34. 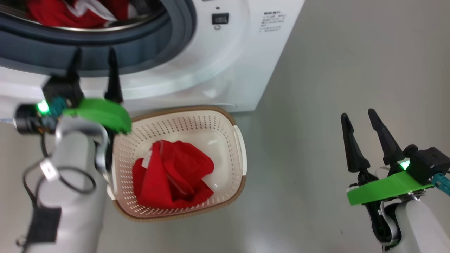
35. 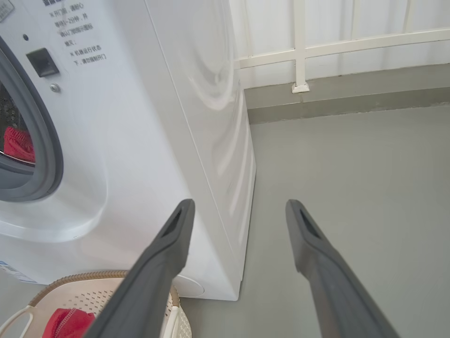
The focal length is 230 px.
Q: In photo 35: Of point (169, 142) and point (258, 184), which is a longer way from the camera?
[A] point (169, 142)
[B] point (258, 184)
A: [B]
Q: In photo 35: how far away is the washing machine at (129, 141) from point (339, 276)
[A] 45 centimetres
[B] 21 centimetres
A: [B]
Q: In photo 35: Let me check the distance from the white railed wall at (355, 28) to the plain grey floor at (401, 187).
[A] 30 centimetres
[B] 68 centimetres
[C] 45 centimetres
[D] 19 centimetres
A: [B]
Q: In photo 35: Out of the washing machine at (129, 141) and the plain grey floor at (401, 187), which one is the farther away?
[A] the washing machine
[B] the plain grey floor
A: [B]
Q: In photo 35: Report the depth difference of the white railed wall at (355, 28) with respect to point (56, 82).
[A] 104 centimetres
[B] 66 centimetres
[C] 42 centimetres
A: [B]
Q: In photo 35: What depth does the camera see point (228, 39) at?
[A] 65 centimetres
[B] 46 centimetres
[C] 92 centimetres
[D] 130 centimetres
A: [B]
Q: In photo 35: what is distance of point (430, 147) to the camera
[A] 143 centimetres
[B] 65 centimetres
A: [B]
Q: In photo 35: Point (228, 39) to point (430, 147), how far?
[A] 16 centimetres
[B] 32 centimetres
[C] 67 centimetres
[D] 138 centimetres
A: [C]
